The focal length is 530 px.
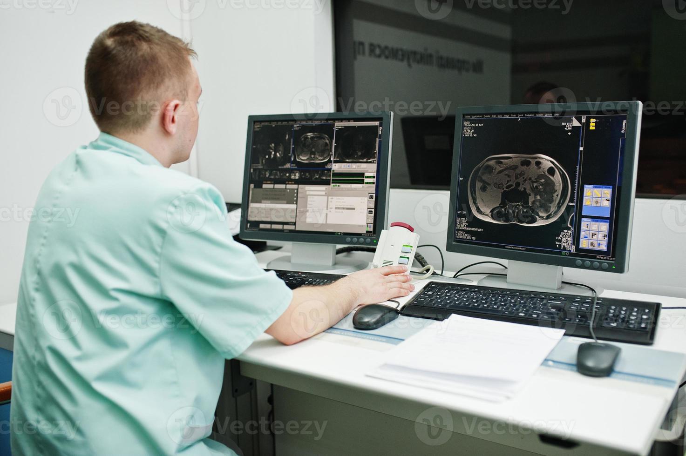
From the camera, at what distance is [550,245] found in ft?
4.41

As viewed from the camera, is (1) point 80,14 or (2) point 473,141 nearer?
(2) point 473,141

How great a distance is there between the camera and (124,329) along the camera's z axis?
0.90 m

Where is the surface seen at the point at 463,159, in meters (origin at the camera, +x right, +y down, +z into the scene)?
(0.34, -0.19, 1.48)

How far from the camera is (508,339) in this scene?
1.02 m

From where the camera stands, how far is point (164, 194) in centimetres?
90

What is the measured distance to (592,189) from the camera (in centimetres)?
128

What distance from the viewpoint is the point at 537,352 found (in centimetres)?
95

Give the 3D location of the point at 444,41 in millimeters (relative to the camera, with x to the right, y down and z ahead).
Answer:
(395, -724, 2051)

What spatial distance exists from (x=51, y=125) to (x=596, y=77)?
6.05 feet

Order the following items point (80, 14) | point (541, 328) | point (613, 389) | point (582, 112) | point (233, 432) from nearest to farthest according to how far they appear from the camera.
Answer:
1. point (613, 389)
2. point (541, 328)
3. point (582, 112)
4. point (233, 432)
5. point (80, 14)

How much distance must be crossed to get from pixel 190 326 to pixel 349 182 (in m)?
0.80

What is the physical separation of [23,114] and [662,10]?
6.65 ft

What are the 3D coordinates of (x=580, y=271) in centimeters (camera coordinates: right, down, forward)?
(72, 13, 162)

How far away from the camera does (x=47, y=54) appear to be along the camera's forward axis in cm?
180

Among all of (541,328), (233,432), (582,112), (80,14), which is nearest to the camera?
(541,328)

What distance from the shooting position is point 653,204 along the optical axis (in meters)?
1.47

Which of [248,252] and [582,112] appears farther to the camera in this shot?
[582,112]

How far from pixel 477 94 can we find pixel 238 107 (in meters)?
0.98

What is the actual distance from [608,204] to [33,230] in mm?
1230

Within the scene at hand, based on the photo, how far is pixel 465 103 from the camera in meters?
2.04

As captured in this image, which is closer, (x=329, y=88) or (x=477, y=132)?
(x=477, y=132)

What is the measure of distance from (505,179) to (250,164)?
824mm
